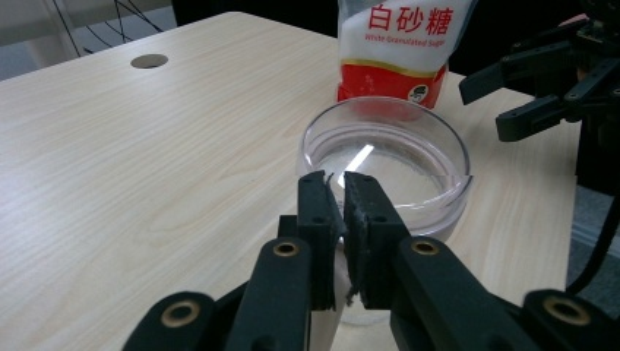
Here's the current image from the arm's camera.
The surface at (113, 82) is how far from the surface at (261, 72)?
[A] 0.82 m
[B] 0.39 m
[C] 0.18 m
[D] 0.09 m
[C] 0.18 m
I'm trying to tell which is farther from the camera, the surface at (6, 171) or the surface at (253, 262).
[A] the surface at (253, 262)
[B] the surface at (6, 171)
[B] the surface at (6, 171)
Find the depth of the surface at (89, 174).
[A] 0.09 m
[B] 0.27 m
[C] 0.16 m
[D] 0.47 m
[B] 0.27 m
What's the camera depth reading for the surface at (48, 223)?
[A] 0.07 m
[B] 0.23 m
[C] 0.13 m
[B] 0.23 m
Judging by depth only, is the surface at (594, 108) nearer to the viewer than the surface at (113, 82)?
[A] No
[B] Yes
[B] Yes
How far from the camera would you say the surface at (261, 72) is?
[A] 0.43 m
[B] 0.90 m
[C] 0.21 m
[A] 0.43 m
